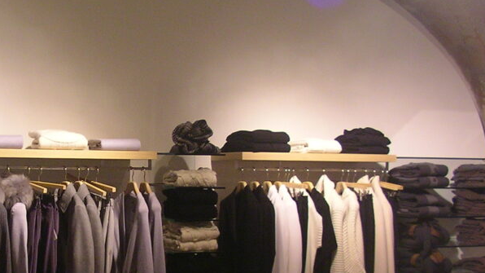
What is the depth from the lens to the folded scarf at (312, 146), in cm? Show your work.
Opposite edges: (290, 145), (341, 146)
Real size parallel to the image plane ≈ 30.1 cm
Apparent size = √((341 - 290)² + (146 - 145)²) = 51 px
Focal length ≈ 910 px
Depth = focal length · real size / apparent size = 910 · 30.1 / 51 = 537.1 cm
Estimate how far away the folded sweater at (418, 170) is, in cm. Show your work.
Opposite edges: (390, 169), (448, 169)
Real size parallel to the image plane ≈ 35.1 cm
Apparent size = 448 - 390 = 58 px
Depth = focal length · real size / apparent size = 910 · 35.1 / 58 = 550.7 cm
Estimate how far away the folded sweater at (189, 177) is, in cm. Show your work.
Opposite edges: (162, 177), (216, 178)
Real size parallel to the image plane ≈ 30.1 cm
Apparent size = √((216 - 162)² + (178 - 177)²) = 54 px
Depth = focal length · real size / apparent size = 910 · 30.1 / 54 = 507.2 cm
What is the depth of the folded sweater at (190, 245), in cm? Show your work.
Opposite edges: (164, 245), (218, 246)
Real size parallel to the image plane ≈ 29.8 cm
Apparent size = √((218 - 164)² + (246 - 245)²) = 54 px
Depth = focal length · real size / apparent size = 910 · 29.8 / 54 = 502.2 cm
